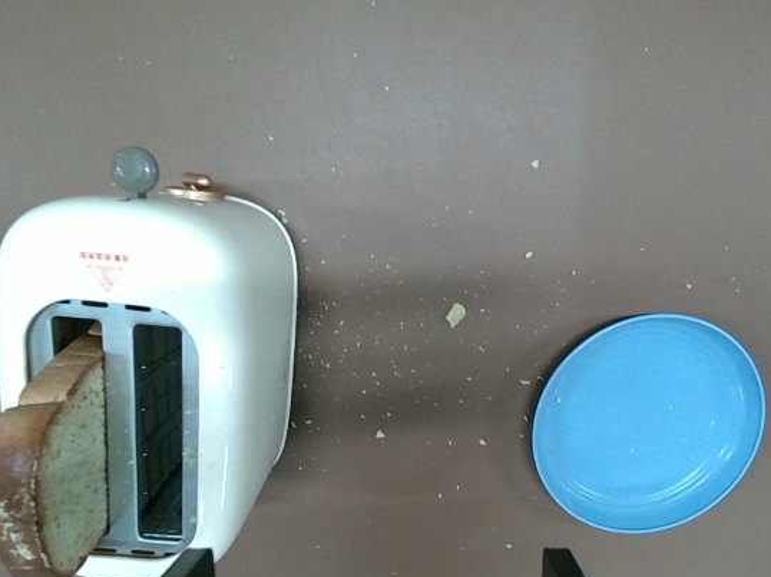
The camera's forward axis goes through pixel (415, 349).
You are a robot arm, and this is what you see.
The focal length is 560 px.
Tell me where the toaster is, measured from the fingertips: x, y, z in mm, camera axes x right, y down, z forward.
(-106, -102, 114)
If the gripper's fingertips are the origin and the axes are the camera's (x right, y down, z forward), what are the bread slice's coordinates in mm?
(-155, -13, 82)
